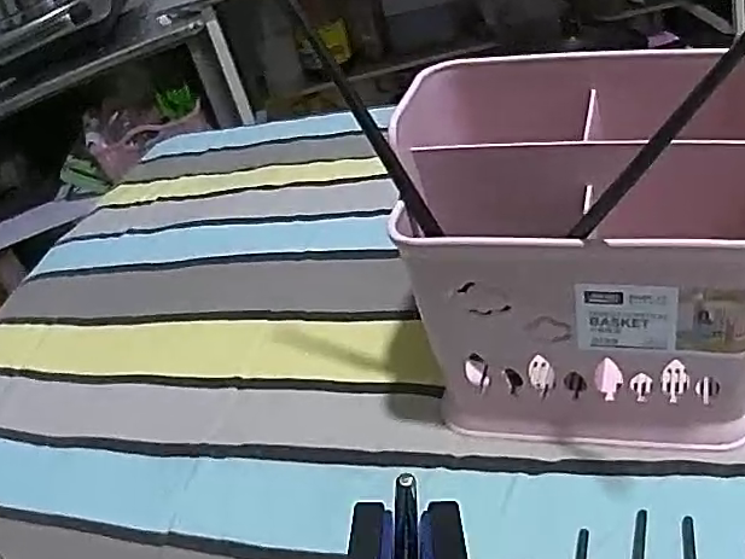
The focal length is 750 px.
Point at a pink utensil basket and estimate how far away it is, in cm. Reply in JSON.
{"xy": [620, 339], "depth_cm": 28.0}
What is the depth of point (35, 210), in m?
1.374
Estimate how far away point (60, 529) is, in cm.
35.2
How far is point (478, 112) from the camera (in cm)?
32.7
